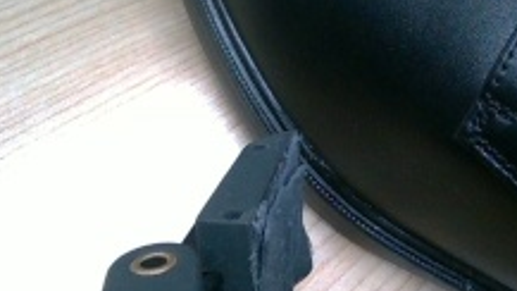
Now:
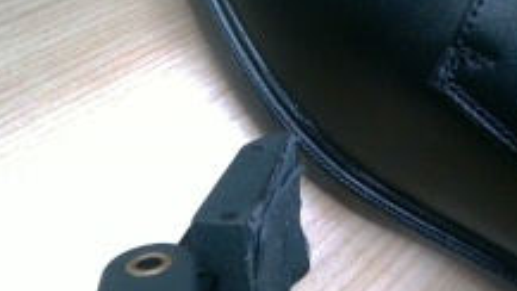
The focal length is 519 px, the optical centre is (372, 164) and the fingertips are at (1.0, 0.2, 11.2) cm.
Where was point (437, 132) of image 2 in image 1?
[459, 183]
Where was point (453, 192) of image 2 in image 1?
[474, 241]
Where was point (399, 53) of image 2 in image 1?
[420, 102]
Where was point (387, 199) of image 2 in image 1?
[403, 242]
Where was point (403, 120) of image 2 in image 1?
[424, 169]
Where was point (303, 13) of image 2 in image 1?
[319, 54]
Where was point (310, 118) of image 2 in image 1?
[324, 158]
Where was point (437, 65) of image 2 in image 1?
[463, 119]
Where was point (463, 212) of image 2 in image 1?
[484, 261]
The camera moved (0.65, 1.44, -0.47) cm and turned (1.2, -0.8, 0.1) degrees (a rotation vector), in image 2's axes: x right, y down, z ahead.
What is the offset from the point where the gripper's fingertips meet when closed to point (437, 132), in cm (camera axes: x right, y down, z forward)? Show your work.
Match in image 1: (459, 183)
Lens distortion: small
Corrected for the turn = (459, 183) rotated by (-1.2, 0.8, -0.1) degrees = (467, 194)
Parallax in y = 194 - 132 = 62 px
Pixels from centre = 194 - 164 = 30 px
Depth = (focal length * move down - pixels from centre * move ahead) / parallax = (519 * 1.44 - 30 * (-0.47)) / 62 = (747.36 - (-14.1)) / 62 = 761.46 / 62 = 12.3 cm
Right of the camera = (x - centre x) * depth / focal length = (437 - 372) * 12.3 / 519 = 1.5 cm
Down from the camera = (y - centre y) * depth / focal length = (132 - 164) * 12.3 / 519 = -0.8 cm
Offset = (right, down, depth) - fingertips = (1.5, -0.8, 12.3) - (1.0, 0.2, 11.2) = (0.5, -1.0, 1.1) cm
Between the fingers? maybe
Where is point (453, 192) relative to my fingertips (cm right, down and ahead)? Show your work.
Match in image 1: (474, 241)
Lens distortion: small
Corrected for the turn = (474, 241) rotated by (-1.2, 0.8, -0.1) degrees = (482, 252)
Parallax in y = 252 - 192 = 60 px
Pixels from centre = 252 - 164 = 88 px
Depth = (focal length * move down - pixels from centre * move ahead) / parallax = (519 * 1.44 - 88 * (-0.47)) / 60 = (747.36 - (-41.36)) / 60 = 788.72 / 60 = 13.1 cm
Right of the camera = (x - centre x) * depth / focal length = (453 - 372) * 13.1 / 519 = 2.0 cm
Down from the camera = (y - centre y) * depth / focal length = (192 - 164) * 13.1 / 519 = 0.7 cm
Offset = (right, down, depth) - fingertips = (2.0, 0.7, 13.1) - (1.0, 0.2, 11.2) = (1.0, 0.5, 1.9) cm
Between the fingers? no
